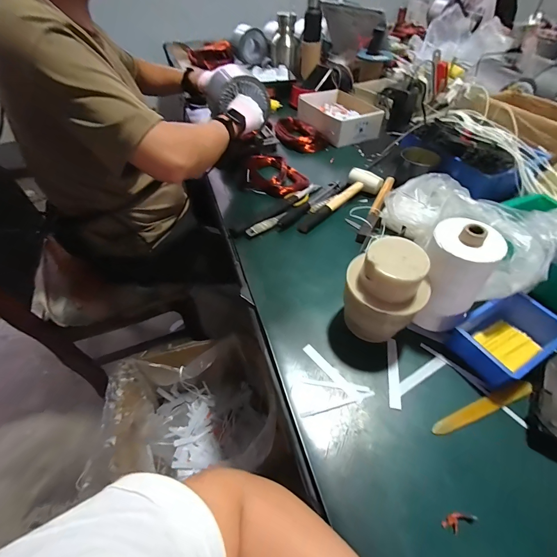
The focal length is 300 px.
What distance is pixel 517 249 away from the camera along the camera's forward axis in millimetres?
445

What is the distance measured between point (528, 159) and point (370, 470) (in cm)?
77.9

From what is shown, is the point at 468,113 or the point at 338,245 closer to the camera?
the point at 338,245

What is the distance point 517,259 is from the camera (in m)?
0.44

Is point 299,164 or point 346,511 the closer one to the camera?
point 346,511

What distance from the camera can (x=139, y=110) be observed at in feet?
1.80

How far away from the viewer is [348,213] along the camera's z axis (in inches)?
26.90

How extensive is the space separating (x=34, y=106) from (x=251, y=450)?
85.9 cm

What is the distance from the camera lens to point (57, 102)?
586 millimetres

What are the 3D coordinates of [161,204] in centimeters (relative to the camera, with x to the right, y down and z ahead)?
(-32.6, -20.8, 83.5)

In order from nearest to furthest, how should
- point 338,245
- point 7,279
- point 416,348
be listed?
1. point 416,348
2. point 338,245
3. point 7,279

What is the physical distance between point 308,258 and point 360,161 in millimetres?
483

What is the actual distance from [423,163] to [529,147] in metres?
0.23

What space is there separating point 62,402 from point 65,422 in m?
0.14

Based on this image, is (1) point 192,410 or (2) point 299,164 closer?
(1) point 192,410

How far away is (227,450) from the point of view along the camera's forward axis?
818mm

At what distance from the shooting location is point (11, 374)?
1330mm

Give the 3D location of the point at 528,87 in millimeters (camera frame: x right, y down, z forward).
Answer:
(822, -629, 981)

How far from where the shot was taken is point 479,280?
41.7cm

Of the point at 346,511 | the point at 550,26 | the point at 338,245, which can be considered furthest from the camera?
the point at 550,26

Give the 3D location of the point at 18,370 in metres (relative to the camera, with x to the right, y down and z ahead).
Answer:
(-1.170, 0.416, 1.341)

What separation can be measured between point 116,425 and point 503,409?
2.465 ft

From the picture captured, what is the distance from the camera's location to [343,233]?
648mm
